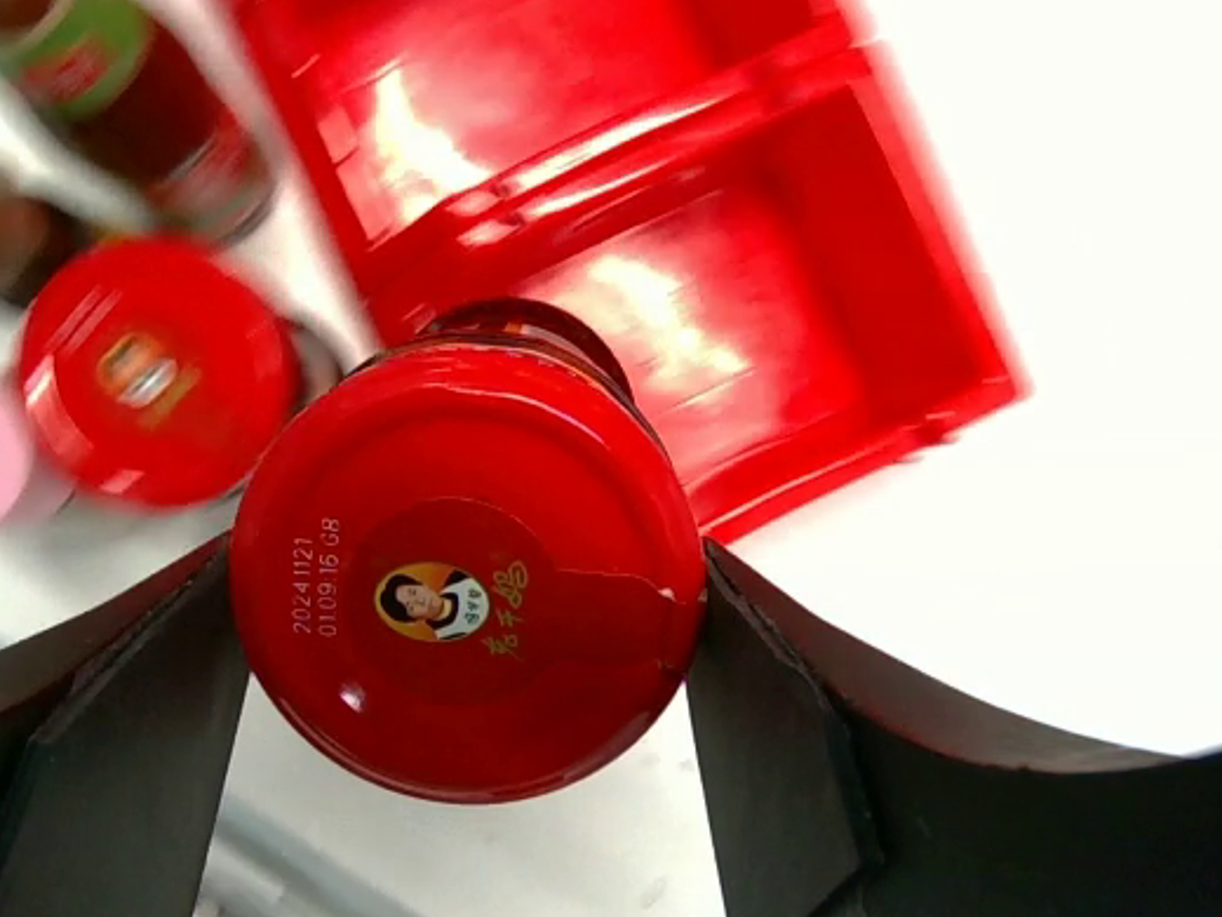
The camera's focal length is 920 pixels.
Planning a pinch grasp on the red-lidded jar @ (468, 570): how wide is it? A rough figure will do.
The width across the red-lidded jar @ (468, 570) works out to 6 cm.
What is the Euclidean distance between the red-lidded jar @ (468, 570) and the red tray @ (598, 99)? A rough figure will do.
The direct distance between the red-lidded jar @ (468, 570) and the red tray @ (598, 99) works out to 28 cm.
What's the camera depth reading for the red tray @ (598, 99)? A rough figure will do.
From the lens, the red tray @ (598, 99) is about 35 cm away.
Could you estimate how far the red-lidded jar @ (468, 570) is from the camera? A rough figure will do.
Seen from the camera, the red-lidded jar @ (468, 570) lies at a depth of 12 cm.
